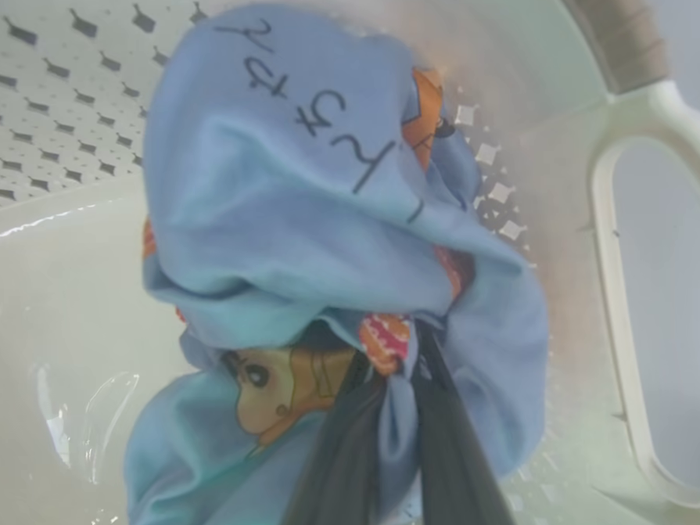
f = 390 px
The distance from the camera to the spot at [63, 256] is 196 millimetres.
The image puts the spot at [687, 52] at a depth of 253 millimetres.
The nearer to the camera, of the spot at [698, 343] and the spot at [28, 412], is the spot at [28, 412].
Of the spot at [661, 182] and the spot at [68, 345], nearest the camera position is the spot at [68, 345].
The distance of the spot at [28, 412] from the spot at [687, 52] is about 482 millimetres.
